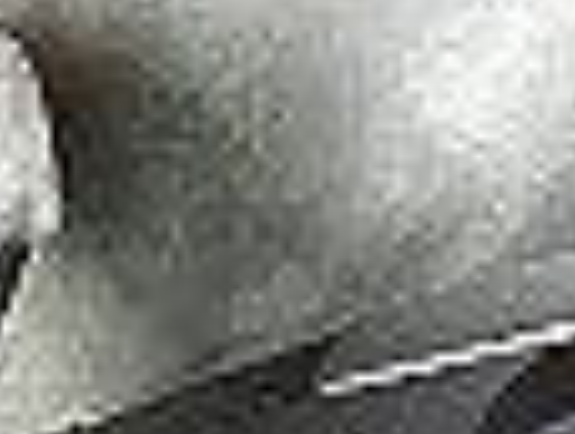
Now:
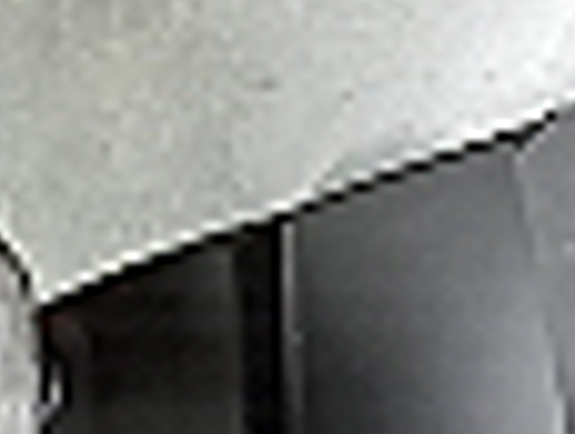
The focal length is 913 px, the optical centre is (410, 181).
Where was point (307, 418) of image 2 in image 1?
out of view
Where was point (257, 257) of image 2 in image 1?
out of view
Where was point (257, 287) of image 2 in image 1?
out of view
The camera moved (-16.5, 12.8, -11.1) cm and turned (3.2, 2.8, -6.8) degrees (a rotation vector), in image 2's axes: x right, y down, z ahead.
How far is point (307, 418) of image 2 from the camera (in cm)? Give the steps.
In image 1: out of view, so can't triangulate
Estimated depth ~ 52.9 cm
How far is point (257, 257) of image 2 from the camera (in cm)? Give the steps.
In image 1: out of view, so can't triangulate
Estimated depth ~ 55.4 cm
